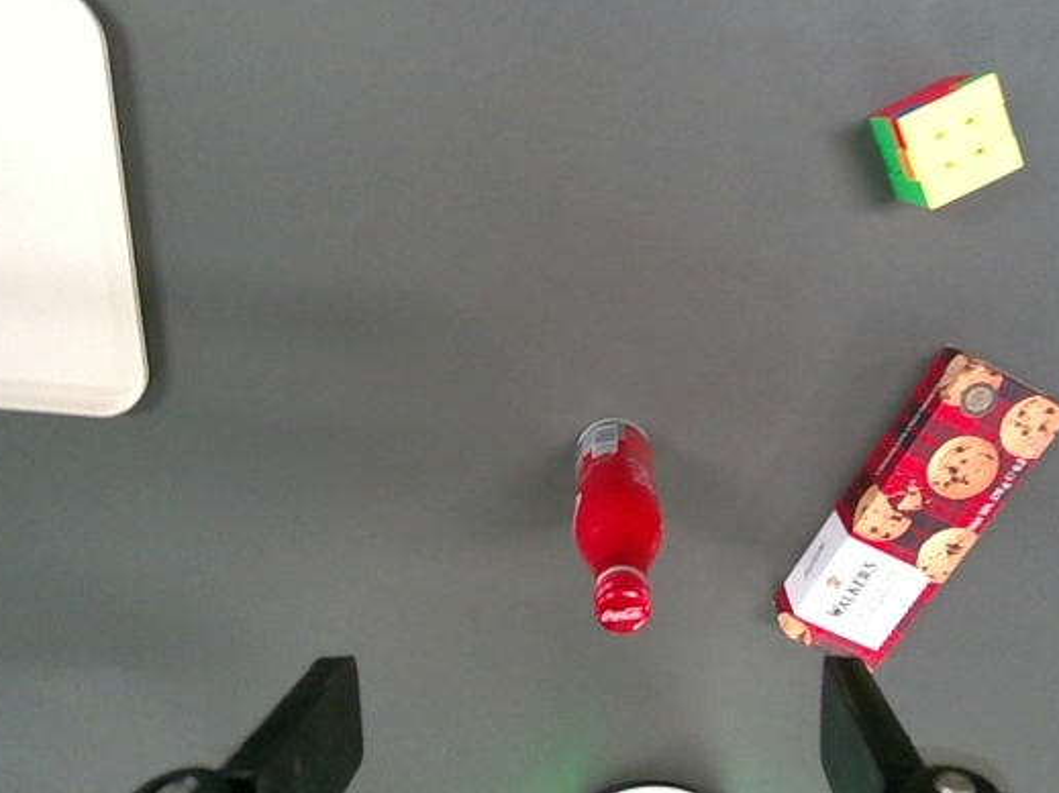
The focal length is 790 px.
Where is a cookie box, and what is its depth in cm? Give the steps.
Pixel: (923, 506)
Opposite edges: (825, 647), (1010, 378)
Apparent span = √((1010 - 825)² + (647 - 378)²) = 326 px
Real span ≈ 23.4 cm
Depth = focal length · real span / apparent span = 790 · 23.4 / 326 = 56.7 cm
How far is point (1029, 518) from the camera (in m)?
0.595
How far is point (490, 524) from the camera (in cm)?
58.0
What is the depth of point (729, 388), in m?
0.548
